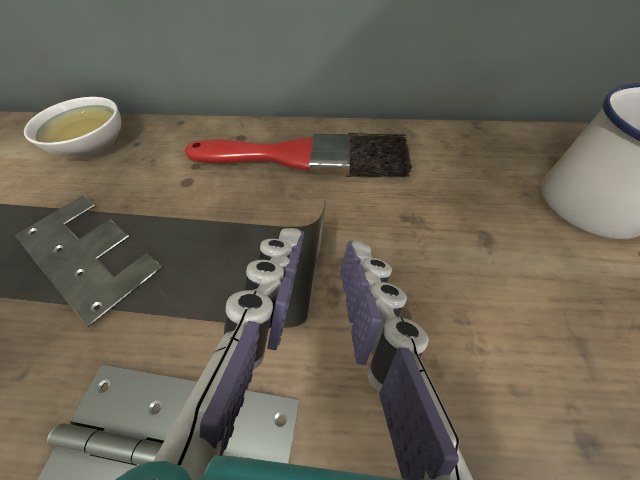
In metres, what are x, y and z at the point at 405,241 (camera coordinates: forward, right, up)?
(0.223, 0.069, -0.001)

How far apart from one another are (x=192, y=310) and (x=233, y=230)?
7.1 cm

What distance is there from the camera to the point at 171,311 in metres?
0.192

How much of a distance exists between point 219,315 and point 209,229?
7.8 centimetres

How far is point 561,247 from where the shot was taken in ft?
0.711

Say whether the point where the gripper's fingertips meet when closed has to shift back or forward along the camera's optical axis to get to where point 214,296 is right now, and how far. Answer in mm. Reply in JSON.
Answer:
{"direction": "forward", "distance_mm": 48}

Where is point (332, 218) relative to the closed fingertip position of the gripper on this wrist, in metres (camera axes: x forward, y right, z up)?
(0.089, 0.009, 0.033)

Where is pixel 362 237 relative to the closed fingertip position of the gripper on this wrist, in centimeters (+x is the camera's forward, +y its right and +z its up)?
(7.7, 3.3, 1.7)

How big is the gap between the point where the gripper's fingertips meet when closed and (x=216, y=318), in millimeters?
90

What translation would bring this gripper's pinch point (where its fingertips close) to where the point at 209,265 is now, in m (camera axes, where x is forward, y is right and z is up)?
(0.063, -0.086, -0.005)

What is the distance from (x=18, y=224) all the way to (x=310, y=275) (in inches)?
10.29

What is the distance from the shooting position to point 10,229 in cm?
23.7

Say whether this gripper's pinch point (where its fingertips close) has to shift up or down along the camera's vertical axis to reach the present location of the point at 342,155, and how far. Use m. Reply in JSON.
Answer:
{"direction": "up", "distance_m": 0.094}

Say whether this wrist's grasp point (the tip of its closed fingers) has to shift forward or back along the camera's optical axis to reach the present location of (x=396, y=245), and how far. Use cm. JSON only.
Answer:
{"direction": "forward", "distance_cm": 7.2}

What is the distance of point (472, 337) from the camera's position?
7.04 inches

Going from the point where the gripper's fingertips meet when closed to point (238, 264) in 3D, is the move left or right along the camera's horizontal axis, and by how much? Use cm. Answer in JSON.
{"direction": "left", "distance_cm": 6.4}

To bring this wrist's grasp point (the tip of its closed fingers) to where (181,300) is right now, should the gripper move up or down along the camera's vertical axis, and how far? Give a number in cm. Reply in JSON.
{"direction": "down", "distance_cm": 2.8}

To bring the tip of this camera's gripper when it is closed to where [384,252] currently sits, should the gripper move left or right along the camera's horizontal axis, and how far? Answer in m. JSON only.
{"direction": "right", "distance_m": 0.049}

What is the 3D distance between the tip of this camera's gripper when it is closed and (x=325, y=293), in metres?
0.055

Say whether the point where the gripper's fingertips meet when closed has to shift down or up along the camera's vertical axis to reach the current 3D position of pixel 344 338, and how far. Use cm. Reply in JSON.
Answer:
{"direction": "down", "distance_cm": 4.9}
